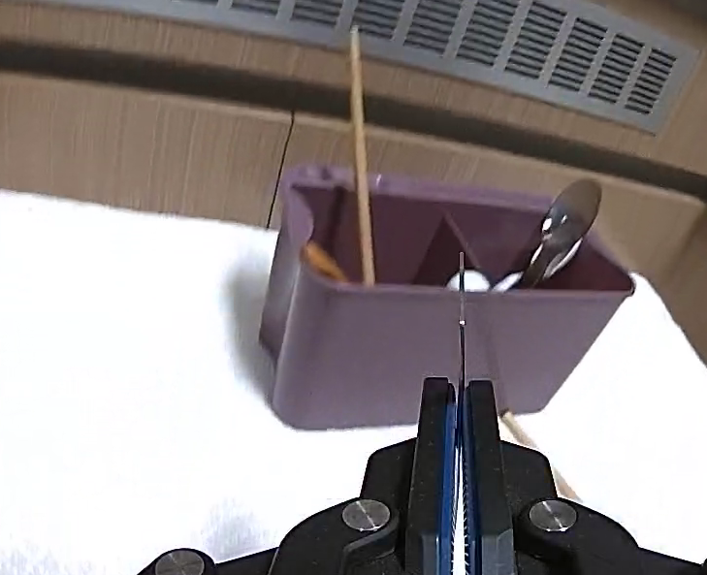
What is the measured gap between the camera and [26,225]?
355 millimetres

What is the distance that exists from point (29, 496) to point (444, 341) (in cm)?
21.1

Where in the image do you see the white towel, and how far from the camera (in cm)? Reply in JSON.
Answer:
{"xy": [62, 359], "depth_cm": 29.2}

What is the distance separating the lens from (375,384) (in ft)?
0.962

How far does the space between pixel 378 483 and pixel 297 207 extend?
19.5cm

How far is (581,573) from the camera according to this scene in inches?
2.60

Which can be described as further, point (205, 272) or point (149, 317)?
point (205, 272)

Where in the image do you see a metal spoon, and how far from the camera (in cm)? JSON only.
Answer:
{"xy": [563, 227], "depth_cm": 33.7}

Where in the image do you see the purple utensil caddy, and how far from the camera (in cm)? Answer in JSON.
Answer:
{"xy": [433, 348], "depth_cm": 28.3}

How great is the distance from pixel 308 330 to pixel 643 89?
0.330 metres

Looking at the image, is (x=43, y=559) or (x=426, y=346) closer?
(x=43, y=559)

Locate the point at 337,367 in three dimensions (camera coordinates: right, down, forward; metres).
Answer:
(-0.008, 0.038, 0.278)

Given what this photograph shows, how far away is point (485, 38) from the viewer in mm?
362

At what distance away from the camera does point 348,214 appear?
0.309 metres

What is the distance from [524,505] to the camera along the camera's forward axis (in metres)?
0.083

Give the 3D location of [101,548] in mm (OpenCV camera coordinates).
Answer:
(-113, 113, 226)

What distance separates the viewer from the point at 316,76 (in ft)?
1.195

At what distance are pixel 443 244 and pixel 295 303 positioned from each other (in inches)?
4.15

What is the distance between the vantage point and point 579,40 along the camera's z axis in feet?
1.220

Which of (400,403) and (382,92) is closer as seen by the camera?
(400,403)
